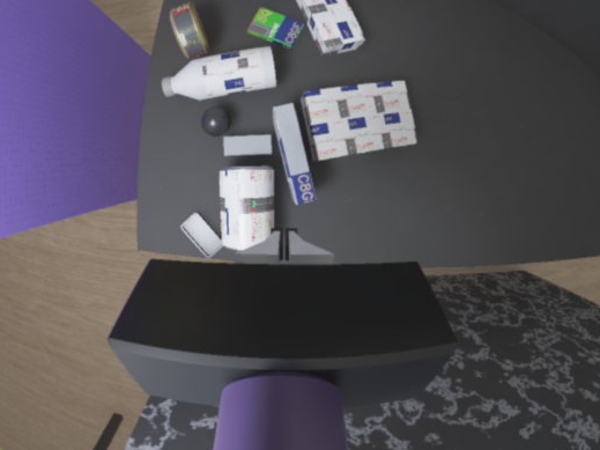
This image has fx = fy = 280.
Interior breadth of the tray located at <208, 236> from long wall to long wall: 0.03 m
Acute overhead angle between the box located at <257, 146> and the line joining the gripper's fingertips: 2 deg
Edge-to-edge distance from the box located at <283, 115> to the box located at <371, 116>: 0.02 m
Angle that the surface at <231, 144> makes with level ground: 0 deg
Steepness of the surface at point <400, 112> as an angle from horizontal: 0 deg
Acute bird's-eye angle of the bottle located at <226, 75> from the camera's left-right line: 8 deg
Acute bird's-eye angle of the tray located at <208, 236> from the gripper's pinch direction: 49 deg
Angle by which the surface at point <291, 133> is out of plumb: 90 deg
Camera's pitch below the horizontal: 77 deg
